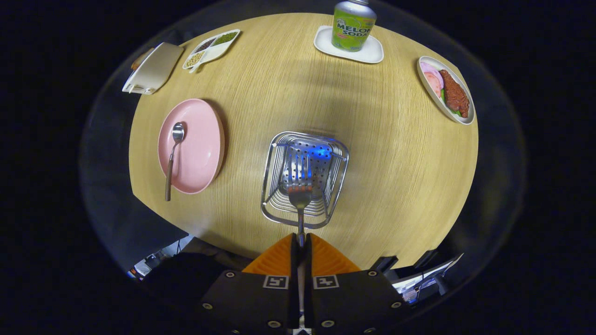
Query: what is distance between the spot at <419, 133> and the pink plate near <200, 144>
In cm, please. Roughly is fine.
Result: About 41cm
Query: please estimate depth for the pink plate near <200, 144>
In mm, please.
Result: About 249mm
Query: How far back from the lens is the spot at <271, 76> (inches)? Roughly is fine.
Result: About 8in
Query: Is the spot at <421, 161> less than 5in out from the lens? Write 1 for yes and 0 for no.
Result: 0
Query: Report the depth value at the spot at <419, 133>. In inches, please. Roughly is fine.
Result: About 8in
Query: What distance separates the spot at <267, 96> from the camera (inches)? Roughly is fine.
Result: About 9in
